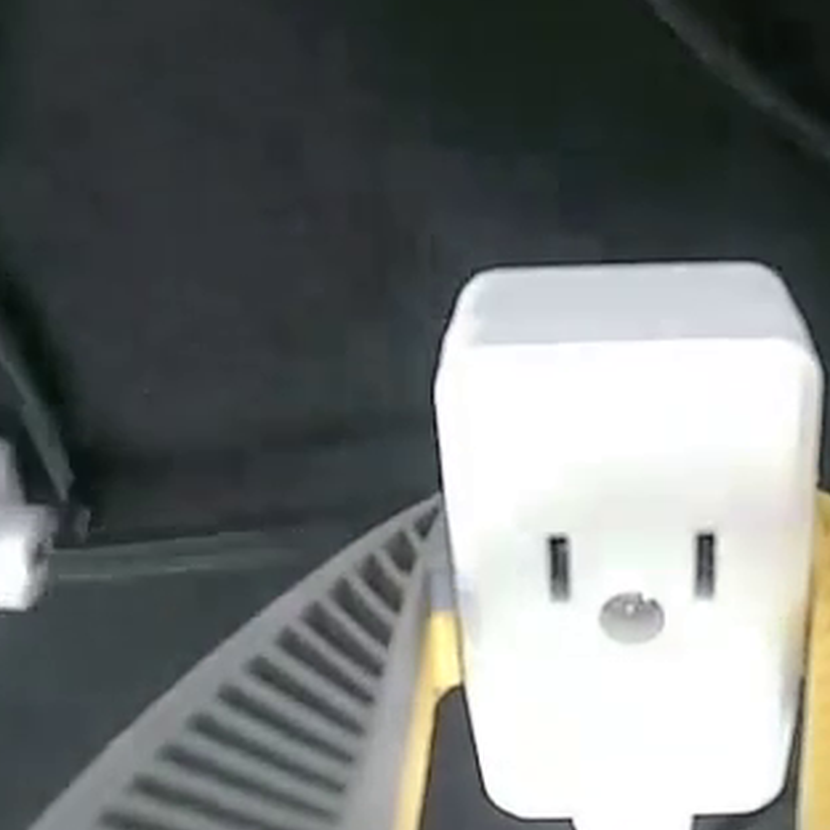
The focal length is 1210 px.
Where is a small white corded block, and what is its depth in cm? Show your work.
Pixel: (629, 413)
Edge pixels: (453, 562), (810, 562)
Span in the image = 810 - 453 = 357 px
Physical span: about 3.3 cm
Distance = focal length * physical span / span in the image = 1210 * 3.3 / 357 = 11.2 cm
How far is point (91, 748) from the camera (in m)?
0.199
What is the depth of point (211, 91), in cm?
15.8
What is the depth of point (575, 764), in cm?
12.1
